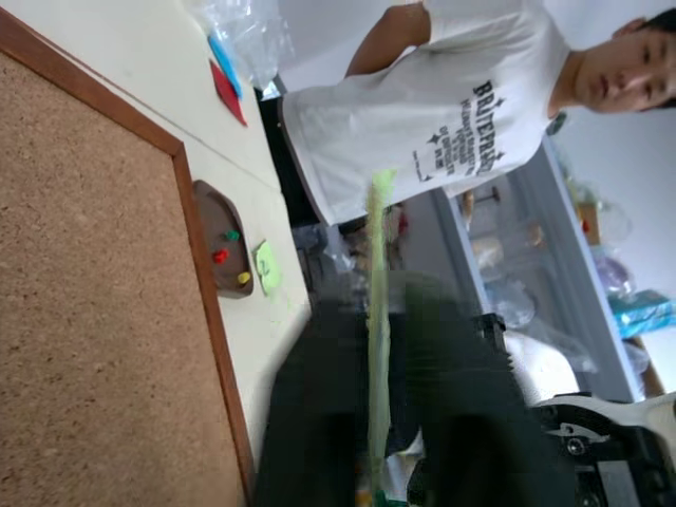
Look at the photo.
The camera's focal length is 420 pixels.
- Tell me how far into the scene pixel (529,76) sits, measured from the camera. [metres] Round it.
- It's about 0.85 metres away.
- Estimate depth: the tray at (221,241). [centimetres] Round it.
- The tray at (221,241) sits about 34 centimetres away.
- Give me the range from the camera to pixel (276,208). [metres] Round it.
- I'd estimate 0.57 metres.
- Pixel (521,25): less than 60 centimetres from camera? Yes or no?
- no
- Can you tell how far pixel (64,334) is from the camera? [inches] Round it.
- About 6 inches from the camera.
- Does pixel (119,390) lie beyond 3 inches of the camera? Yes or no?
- yes
